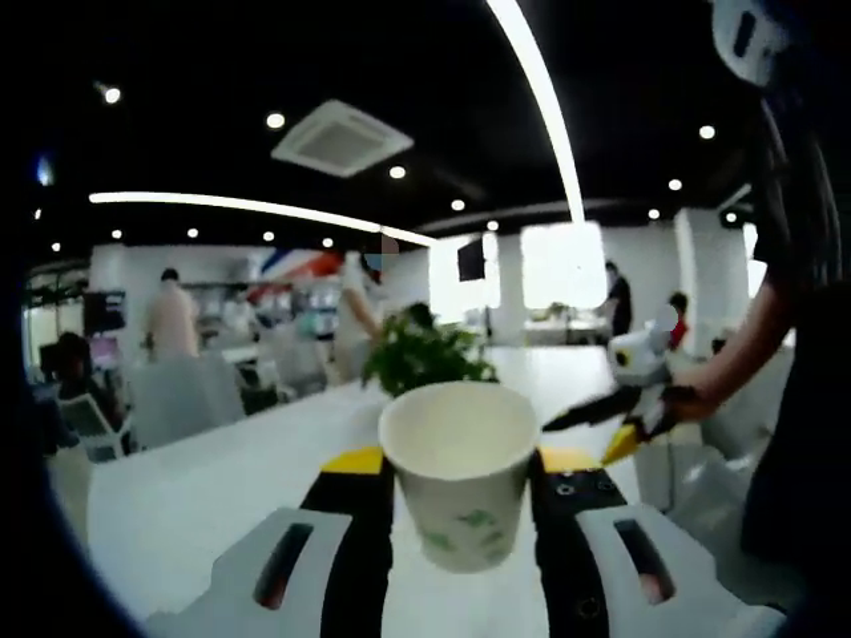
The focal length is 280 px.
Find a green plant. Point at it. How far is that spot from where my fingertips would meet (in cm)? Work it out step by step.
Where the fingertips would meet: pixel (449, 436), depth ~ 12.4 cm
Green plant: pixel (418, 352), depth ~ 75.6 cm
Ahead = object depth - fingertip depth = 75.6 - 12.4 = 63.2 cm
Right of the fingertips ~ -9.7 cm
Down from the fingertips ~ 1.8 cm
Total distance = sqrt(ahead**2 + right**2 + down**2) = sqrt(63.2**2 + (-9.7)**2 + 1.8**2) = 64.0 cm
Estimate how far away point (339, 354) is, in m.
1.54
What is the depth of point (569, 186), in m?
3.21
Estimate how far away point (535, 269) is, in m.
5.59
